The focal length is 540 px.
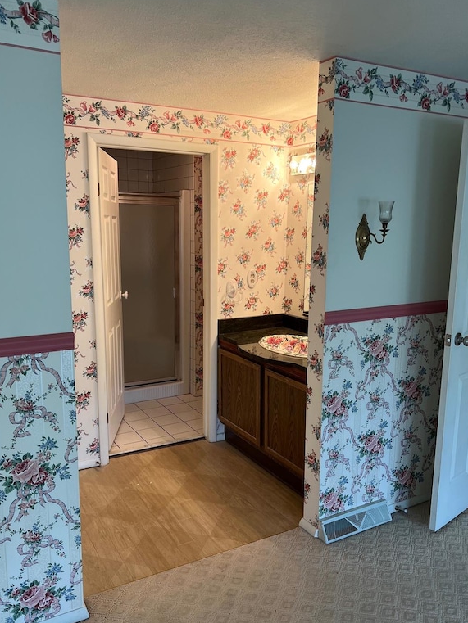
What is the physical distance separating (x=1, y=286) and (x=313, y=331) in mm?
1401

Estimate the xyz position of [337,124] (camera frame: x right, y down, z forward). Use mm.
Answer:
(460, -835, 2426)

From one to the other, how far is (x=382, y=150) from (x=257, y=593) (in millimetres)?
2074

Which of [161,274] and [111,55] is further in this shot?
[161,274]

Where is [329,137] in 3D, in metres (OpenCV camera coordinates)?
(0.43, -0.78, 2.43)

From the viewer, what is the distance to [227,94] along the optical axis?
304cm

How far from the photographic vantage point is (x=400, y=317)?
2760 millimetres

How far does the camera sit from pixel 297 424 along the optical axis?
2986 millimetres

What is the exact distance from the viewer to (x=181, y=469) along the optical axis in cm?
345

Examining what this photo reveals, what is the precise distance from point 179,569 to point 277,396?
43.6 inches

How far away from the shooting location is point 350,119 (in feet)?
8.06

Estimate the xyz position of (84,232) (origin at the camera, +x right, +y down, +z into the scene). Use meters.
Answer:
(-0.90, -0.48, 3.25)

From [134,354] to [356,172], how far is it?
2.90 metres

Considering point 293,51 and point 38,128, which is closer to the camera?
point 38,128

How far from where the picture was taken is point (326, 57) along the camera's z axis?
236cm

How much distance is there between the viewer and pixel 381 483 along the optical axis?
2.84 m

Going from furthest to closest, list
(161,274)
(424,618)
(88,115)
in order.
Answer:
1. (161,274)
2. (88,115)
3. (424,618)

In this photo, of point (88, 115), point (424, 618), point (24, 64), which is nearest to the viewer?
point (24, 64)

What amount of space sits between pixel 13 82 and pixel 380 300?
1.84m

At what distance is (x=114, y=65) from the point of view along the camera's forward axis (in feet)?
8.20

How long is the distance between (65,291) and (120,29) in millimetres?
1004

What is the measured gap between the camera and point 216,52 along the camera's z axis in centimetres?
229

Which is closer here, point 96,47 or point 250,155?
point 96,47
